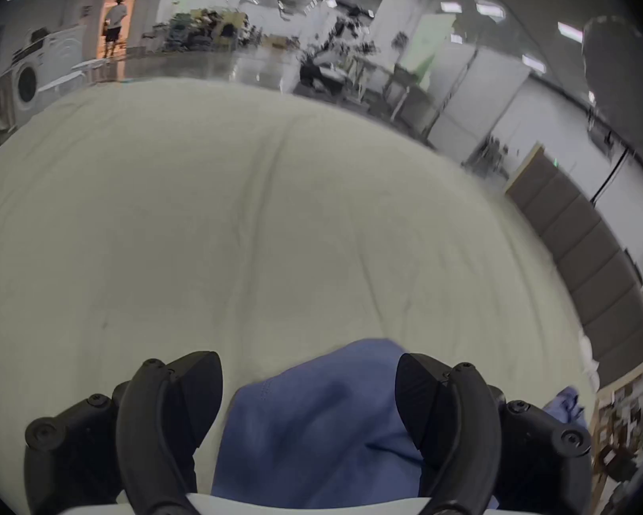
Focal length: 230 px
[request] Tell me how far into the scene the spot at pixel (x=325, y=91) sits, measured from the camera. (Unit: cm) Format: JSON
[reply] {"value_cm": 277.2}
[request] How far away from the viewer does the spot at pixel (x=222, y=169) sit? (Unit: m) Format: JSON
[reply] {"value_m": 0.228}
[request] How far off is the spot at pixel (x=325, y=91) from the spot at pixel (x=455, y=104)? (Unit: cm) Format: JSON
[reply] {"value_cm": 187.1}
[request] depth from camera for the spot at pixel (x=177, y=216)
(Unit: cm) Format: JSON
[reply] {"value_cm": 16.9}
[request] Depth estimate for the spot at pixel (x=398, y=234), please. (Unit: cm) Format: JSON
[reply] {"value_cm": 26.5}
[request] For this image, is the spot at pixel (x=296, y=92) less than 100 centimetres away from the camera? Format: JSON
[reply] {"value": false}
